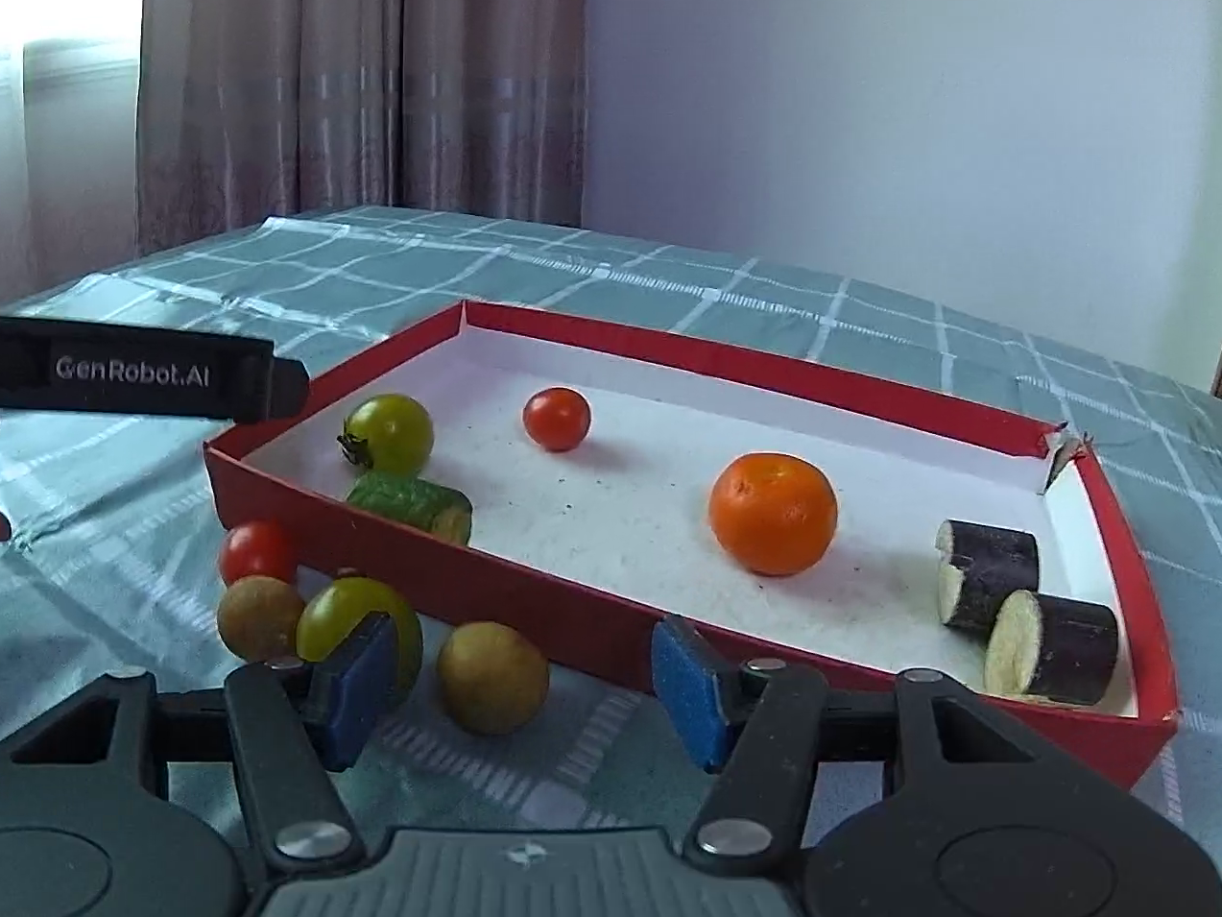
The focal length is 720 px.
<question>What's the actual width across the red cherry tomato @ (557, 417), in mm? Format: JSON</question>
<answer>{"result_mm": 28}</answer>
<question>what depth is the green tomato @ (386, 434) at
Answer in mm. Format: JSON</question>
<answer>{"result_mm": 262}</answer>
